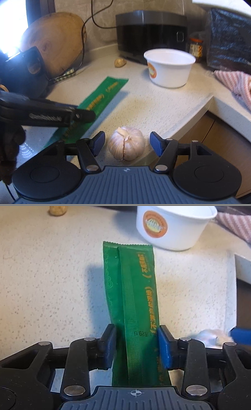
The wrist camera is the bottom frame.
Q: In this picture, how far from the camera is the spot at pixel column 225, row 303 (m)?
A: Seen from the camera, the spot at pixel column 225, row 303 lies at a depth of 0.27 meters.
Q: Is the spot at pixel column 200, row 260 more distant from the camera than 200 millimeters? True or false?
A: True
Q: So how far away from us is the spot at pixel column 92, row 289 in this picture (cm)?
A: The camera sees the spot at pixel column 92, row 289 at a depth of 25 centimeters.
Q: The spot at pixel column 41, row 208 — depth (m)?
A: The spot at pixel column 41, row 208 has a depth from the camera of 0.37 meters.
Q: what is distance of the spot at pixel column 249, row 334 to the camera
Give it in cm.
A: The spot at pixel column 249, row 334 sits 18 centimeters from the camera.
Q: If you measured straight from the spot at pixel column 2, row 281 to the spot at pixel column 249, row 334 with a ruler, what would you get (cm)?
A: The distance of the spot at pixel column 2, row 281 from the spot at pixel column 249, row 334 is about 29 centimeters.
